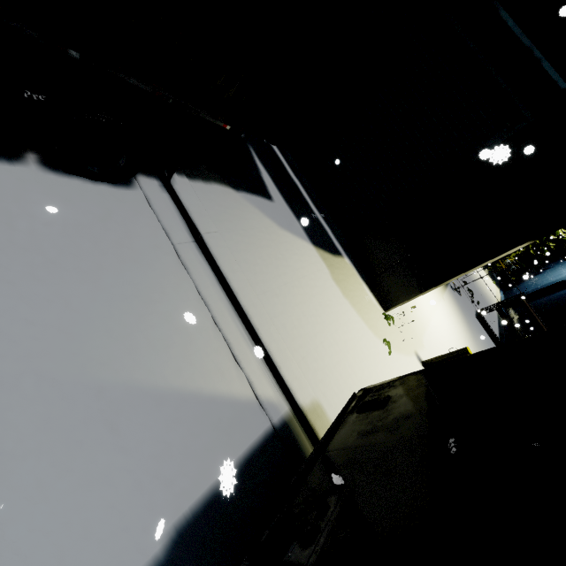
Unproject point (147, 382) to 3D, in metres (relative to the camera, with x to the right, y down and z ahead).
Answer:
(-1.53, 1.12, 3.20)

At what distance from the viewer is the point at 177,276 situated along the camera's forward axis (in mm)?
4141

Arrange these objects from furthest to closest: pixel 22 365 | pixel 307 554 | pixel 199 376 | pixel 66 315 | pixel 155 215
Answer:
pixel 155 215, pixel 199 376, pixel 66 315, pixel 22 365, pixel 307 554

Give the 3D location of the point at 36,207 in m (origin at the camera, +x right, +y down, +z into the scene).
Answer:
(-2.89, -0.89, 3.32)

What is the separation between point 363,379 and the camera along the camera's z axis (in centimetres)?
541

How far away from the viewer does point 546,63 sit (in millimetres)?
4820

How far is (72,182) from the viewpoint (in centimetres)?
377

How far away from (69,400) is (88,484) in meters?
0.76

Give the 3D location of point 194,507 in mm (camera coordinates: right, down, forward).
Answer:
(-915, 2307, 2912)

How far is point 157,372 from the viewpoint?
3322 mm

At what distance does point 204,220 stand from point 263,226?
138 cm

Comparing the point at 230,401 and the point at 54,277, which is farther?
the point at 230,401

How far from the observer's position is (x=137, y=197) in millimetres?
4355

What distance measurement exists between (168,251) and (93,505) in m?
2.99

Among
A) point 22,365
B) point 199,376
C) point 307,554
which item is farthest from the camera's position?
point 199,376

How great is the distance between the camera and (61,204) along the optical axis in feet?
11.6

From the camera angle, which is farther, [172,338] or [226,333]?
[226,333]

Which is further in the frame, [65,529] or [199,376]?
[199,376]

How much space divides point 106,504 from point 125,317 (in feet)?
5.91

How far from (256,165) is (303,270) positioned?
2897 millimetres

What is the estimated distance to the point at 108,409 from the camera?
2.84 meters

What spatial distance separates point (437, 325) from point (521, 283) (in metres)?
23.0

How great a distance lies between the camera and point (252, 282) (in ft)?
15.4
